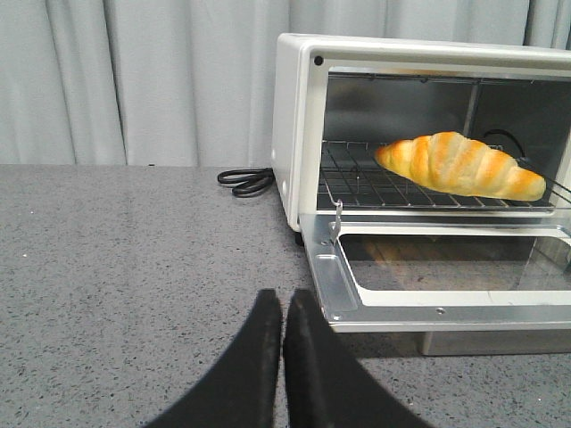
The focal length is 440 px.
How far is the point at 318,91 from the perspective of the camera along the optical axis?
1.268 feet

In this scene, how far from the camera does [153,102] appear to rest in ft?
2.09

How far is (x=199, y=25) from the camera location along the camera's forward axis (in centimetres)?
62.1

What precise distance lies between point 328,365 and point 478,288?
1.216 ft

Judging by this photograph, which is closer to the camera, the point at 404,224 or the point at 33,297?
the point at 33,297

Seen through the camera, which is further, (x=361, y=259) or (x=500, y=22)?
(x=500, y=22)

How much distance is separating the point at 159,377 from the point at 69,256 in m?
0.19

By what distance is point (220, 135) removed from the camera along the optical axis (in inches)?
26.89

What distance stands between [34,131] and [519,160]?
646 millimetres

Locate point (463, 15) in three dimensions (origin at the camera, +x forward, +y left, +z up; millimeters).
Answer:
(663, -265, 270)

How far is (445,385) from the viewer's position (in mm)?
294

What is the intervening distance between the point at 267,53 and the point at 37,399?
0.50 metres

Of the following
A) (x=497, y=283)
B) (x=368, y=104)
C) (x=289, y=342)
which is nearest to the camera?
(x=289, y=342)

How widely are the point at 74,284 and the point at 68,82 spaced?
35.3cm

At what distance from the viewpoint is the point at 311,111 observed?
1.284ft

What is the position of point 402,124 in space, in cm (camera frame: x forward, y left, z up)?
(62.0, -16.4, 10.1)

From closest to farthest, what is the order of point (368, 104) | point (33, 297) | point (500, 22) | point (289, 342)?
point (289, 342)
point (33, 297)
point (368, 104)
point (500, 22)

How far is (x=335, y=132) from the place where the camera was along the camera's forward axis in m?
0.61

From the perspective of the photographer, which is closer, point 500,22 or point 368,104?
point 368,104

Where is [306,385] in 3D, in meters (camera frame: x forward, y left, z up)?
(0.071, -0.003, -0.031)

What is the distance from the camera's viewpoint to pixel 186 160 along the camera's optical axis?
2.232ft

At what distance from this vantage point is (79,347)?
310 mm

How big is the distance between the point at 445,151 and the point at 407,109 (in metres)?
0.22
